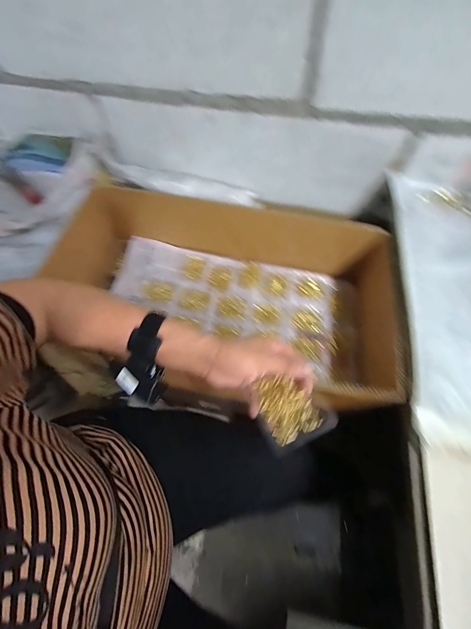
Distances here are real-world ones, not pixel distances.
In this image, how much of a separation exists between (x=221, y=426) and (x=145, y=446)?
0.560 feet

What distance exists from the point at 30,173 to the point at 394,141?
0.698m

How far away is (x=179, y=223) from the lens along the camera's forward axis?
1.961ft

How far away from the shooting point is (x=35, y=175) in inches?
21.46

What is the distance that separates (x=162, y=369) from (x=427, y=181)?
2.016 ft

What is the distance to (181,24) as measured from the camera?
16.34 inches

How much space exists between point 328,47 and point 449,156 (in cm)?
29.3

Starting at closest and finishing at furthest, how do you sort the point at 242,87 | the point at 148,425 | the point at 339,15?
1. the point at 339,15
2. the point at 242,87
3. the point at 148,425

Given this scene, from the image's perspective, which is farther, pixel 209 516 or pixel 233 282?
pixel 233 282

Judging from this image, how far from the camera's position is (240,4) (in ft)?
1.291

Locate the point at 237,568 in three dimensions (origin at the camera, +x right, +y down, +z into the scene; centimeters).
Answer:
(0.5, 83.9, 91.8)

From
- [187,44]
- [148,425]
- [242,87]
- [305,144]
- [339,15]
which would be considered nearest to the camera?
[339,15]

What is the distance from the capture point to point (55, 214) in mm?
515

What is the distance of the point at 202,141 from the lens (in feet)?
1.906

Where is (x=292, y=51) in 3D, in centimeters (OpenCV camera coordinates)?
(9.0, -41.8, 44.2)

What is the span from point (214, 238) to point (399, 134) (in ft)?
1.288

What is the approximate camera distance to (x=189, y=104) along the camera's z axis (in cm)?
52.6

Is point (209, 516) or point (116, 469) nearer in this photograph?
point (116, 469)

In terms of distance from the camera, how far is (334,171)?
1.894ft

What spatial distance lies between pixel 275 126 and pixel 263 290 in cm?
31.9

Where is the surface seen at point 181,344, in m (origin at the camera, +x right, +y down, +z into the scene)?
(-0.060, 0.034, 0.308)

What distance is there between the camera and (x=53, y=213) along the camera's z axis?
20.18 inches
